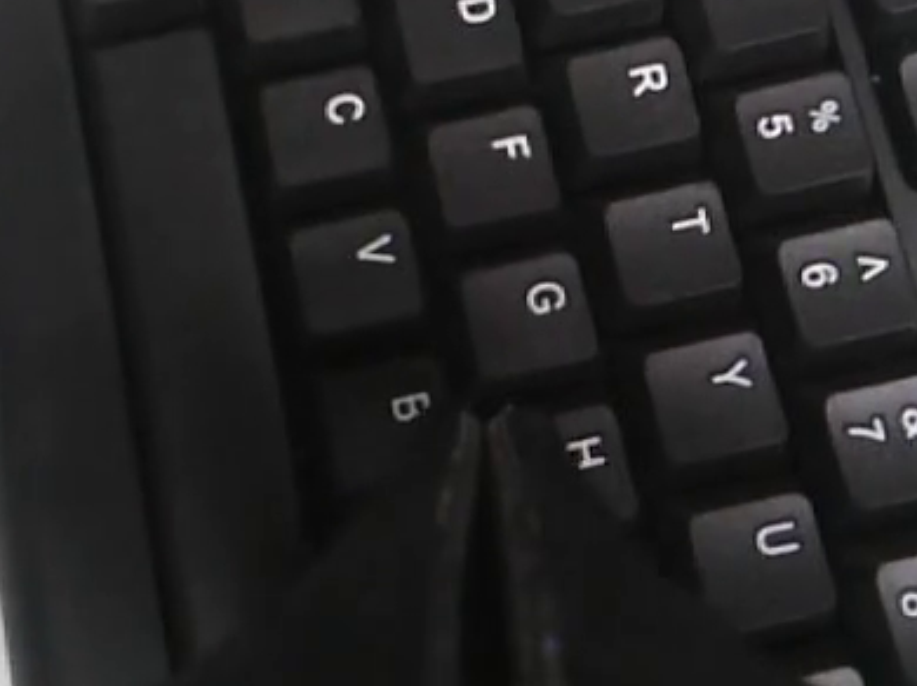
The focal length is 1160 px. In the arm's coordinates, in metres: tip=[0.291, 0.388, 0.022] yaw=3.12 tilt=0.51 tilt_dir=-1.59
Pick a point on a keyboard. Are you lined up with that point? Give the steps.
Keyboard: at (607, 71)
Going straight down, the gripper lands at: (478, 539)
Gap right in the image: about 0.016 m
Gap up in the image: about 0.056 m
Image right, in the arm's axes = (cos(yaw), sin(yaw)) = (cos(3.12), sin(3.12)) = (-1.000, 0.022)
Image up, in the arm's axes = (-sin(yaw), cos(yaw)) = (-0.022, -1.000)
Move = gap right * image right + gap up * image up = 0.016 * (-1.000, 0.022) + 0.056 * (-0.022, -1.000) = (-0.017, -0.056) m
New position = tip + move = (0.291, 0.388) + (-0.017, -0.056) = (0.274, 0.332) m
Length of the move = sqrt((-0.017)^2 + (-0.056)^2) = 0.059 m
Lined up (within 0.02 m)? 0.059 >= 0.02, so no
